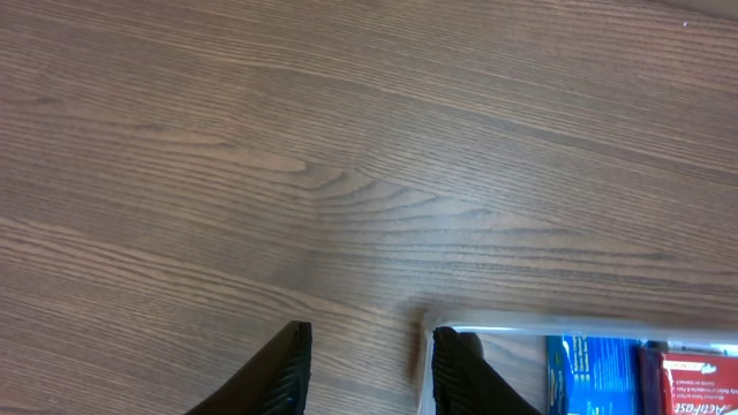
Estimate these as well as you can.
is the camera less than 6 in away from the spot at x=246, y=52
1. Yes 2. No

2

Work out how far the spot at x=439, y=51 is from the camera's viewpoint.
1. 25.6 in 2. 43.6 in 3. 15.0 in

3

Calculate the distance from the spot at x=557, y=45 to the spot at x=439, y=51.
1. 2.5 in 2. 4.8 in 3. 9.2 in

2

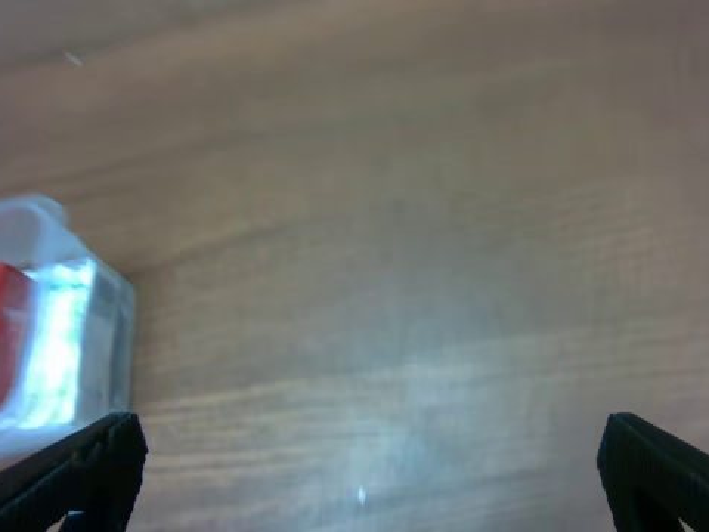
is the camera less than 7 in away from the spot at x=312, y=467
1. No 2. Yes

1

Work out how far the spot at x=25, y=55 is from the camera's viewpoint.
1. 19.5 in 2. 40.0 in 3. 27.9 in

1

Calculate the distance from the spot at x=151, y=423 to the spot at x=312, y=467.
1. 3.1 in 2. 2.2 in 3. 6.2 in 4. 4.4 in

4

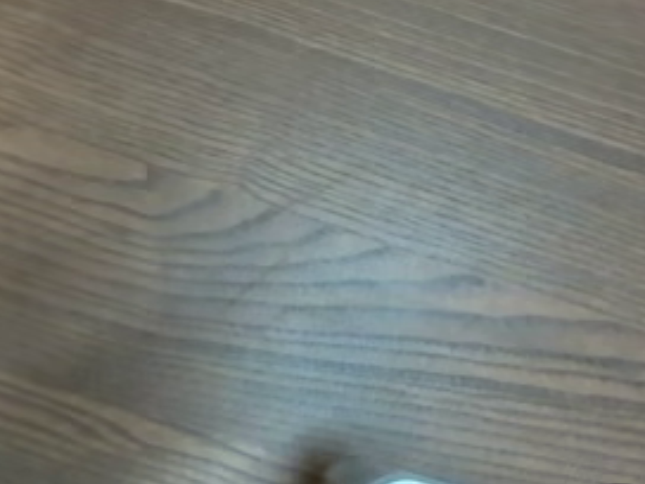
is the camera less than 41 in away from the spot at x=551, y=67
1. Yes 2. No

1

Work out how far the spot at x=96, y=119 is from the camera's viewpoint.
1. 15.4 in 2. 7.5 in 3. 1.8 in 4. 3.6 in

1

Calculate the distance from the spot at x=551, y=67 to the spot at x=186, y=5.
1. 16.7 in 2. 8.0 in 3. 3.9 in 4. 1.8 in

2

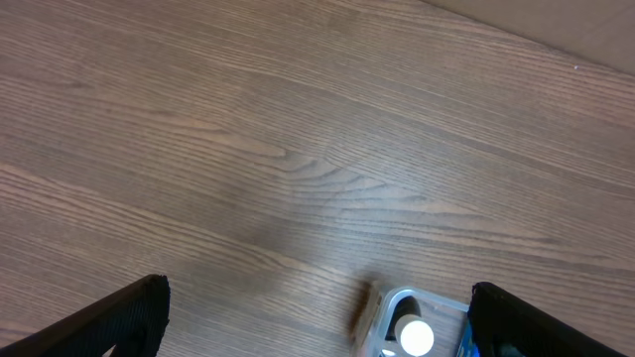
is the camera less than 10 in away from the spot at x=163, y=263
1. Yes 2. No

2

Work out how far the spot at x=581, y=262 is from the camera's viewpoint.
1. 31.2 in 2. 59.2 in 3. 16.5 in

3

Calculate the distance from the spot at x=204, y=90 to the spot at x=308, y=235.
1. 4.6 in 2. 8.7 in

2

